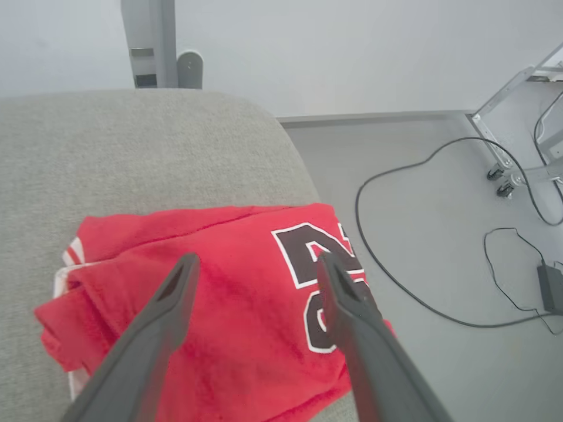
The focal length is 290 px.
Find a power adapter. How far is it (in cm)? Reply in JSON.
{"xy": [553, 287], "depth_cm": 68.5}
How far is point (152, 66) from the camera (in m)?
0.47
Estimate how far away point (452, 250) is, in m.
0.70
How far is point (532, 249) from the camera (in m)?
0.74
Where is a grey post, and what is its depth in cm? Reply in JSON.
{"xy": [166, 47], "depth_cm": 46.5}
